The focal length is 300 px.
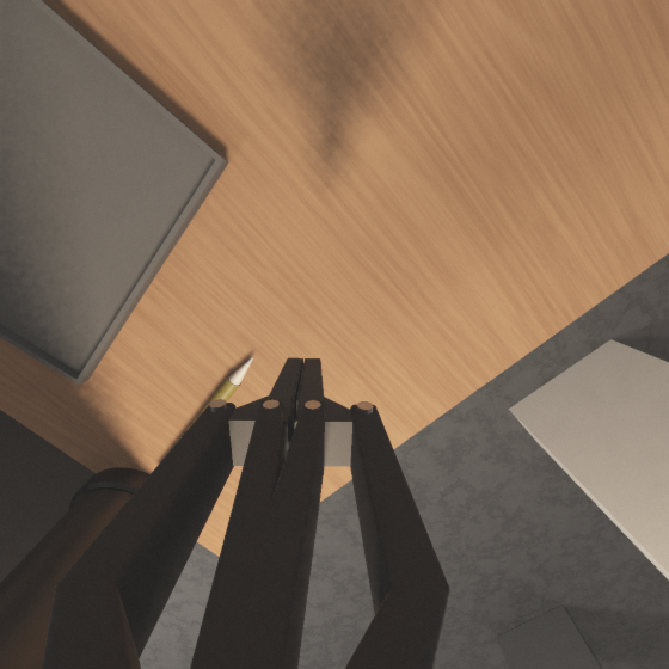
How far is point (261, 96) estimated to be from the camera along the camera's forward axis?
0.189 meters

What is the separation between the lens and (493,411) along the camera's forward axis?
1302 millimetres

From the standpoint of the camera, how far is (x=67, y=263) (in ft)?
0.718

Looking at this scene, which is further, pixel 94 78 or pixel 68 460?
pixel 68 460

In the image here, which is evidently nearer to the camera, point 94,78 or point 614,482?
point 94,78

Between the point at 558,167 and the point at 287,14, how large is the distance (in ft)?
0.634

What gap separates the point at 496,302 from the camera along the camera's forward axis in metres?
0.232

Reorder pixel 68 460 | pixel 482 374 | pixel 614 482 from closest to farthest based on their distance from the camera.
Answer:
pixel 482 374, pixel 68 460, pixel 614 482

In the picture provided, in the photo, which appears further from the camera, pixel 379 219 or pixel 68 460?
pixel 68 460

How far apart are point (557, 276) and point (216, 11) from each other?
279 millimetres

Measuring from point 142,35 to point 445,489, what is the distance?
1.685 m

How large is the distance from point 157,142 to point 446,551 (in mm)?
1993

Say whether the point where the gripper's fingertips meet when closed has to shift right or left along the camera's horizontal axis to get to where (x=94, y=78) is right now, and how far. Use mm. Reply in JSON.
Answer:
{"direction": "left", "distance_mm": 132}

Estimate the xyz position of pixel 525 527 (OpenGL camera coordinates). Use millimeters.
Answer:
(959, -971, -1525)

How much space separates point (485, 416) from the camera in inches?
51.57

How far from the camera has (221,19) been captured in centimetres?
17.6

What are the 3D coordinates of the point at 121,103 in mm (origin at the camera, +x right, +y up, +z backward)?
(-132, 143, -187)

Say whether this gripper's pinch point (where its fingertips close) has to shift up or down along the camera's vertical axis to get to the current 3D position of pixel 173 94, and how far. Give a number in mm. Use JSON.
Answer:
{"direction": "up", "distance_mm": 166}

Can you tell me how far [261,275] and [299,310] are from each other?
0.038 metres

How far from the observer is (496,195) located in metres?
0.207

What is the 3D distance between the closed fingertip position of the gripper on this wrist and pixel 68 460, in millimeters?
704

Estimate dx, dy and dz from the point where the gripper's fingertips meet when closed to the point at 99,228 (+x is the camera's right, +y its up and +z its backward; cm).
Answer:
(-15.1, 9.1, -8.2)

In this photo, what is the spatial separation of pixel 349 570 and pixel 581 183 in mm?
1975

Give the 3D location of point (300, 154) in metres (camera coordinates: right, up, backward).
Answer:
(-0.022, 0.118, -0.199)

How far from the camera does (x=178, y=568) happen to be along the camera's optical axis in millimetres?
60

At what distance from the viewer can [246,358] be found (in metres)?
0.247

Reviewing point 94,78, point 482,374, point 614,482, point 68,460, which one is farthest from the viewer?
point 614,482
